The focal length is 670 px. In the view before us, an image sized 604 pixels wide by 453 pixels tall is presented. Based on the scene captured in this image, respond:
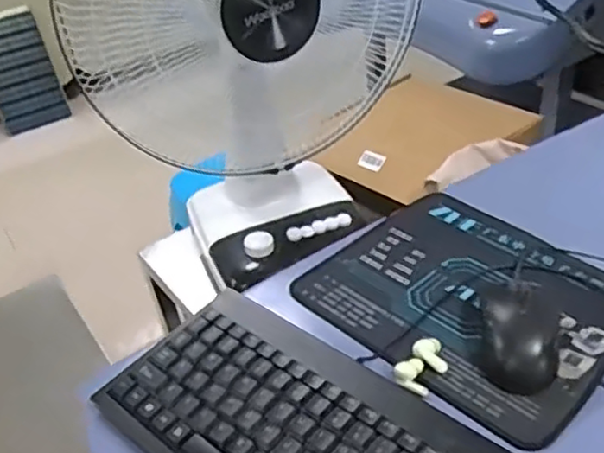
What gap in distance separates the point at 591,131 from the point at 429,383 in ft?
1.383

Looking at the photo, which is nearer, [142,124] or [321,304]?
[321,304]

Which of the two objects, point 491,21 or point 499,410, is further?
point 491,21

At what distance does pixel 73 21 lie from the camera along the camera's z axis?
0.844m

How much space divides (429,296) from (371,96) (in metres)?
0.512

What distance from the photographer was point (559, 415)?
1.514 ft

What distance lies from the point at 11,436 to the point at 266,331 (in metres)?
0.843

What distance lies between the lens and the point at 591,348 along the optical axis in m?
0.504

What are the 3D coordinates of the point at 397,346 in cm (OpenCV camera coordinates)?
(7.6, 9.6, 52.8)

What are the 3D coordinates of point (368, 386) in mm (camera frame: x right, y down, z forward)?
(47, 114, 471)

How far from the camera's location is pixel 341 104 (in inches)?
39.27

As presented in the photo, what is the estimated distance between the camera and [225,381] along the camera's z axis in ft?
1.613

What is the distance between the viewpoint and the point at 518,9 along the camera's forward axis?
1517 millimetres

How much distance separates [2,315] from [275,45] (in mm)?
648

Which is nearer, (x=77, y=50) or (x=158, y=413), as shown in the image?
(x=158, y=413)

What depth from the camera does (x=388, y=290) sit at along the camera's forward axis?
1.933ft

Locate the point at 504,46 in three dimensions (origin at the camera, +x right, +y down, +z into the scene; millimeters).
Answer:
(454, -404, 1513)

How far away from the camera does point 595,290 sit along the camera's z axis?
0.557 metres

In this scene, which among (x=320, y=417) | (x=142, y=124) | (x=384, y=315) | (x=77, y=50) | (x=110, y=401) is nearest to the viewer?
(x=320, y=417)

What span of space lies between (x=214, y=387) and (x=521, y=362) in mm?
226

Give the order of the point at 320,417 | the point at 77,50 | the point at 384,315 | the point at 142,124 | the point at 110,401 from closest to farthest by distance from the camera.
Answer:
the point at 320,417 → the point at 110,401 → the point at 384,315 → the point at 77,50 → the point at 142,124

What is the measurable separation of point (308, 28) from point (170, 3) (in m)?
0.549

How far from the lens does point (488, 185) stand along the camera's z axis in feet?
2.312
